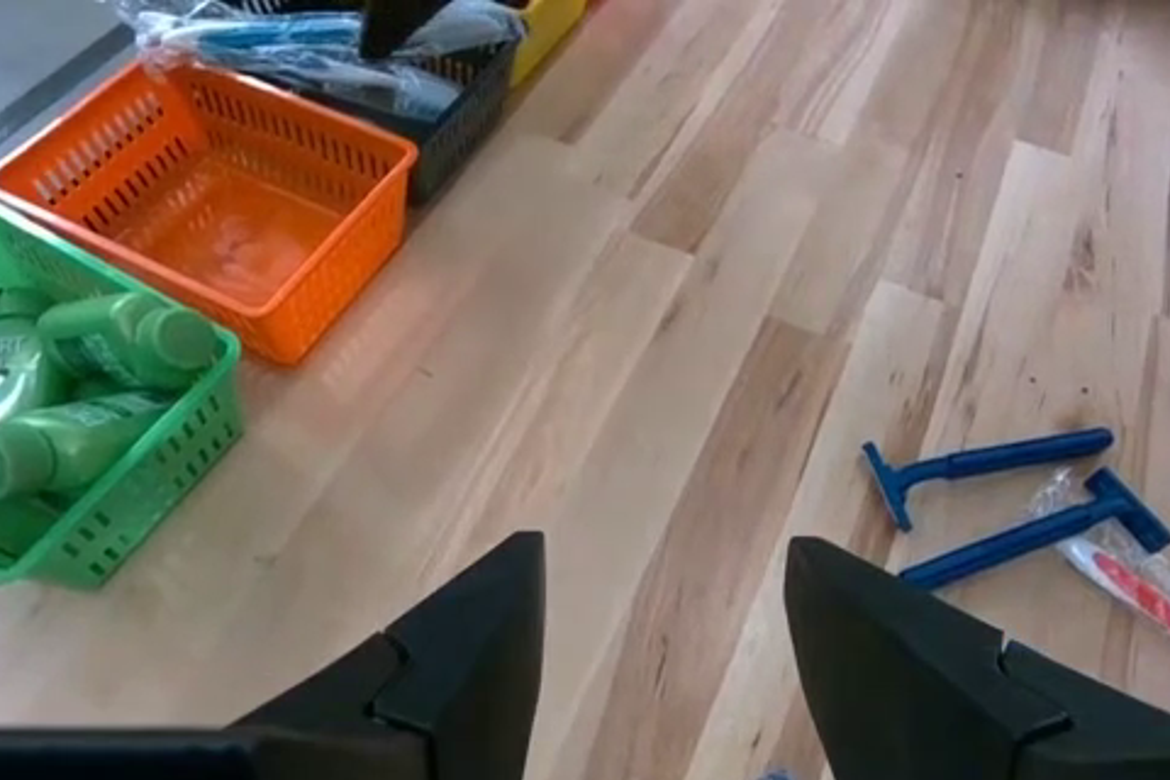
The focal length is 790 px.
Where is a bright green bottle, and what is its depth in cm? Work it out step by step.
Location: (52, 449)
Edges: (57, 408), (76, 491)
Size in pixels = sqrt((76 - 57)**2 + (491 - 408)**2) = 85 px
Physical size ~ 2.9 cm
Depth = focal length * physical size / size in pixels = 790 * 2.9 / 85 = 27.0 cm
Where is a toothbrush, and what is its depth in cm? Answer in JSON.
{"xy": [1137, 593], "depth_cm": 31.7}
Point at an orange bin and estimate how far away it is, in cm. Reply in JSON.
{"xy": [205, 179], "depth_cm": 40.9}
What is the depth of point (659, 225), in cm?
41.3
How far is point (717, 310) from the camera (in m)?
0.387
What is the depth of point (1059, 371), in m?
0.377
